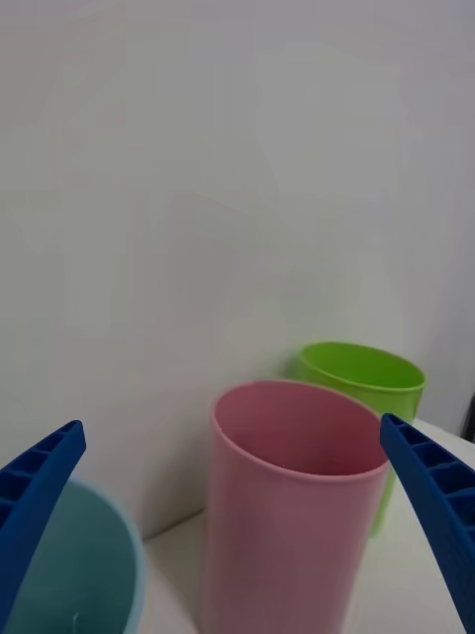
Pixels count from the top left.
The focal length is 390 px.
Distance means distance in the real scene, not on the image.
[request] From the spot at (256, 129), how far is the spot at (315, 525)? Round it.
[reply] I'd say 37 cm.
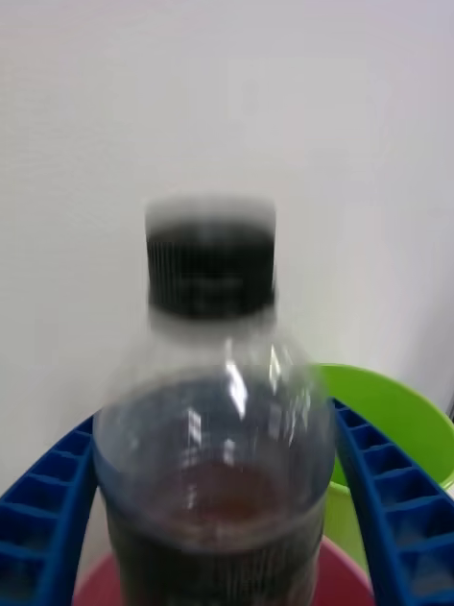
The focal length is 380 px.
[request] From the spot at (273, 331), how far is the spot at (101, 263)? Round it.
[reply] I'd say 18 cm.
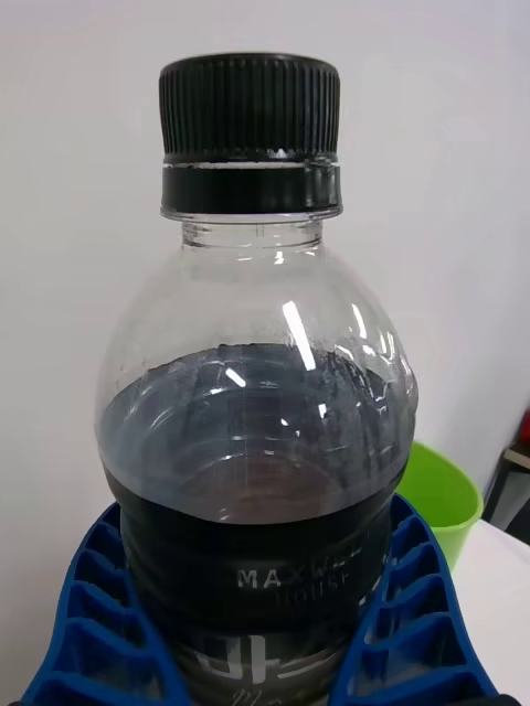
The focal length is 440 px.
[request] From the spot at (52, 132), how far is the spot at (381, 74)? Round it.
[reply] I'd say 27 cm.
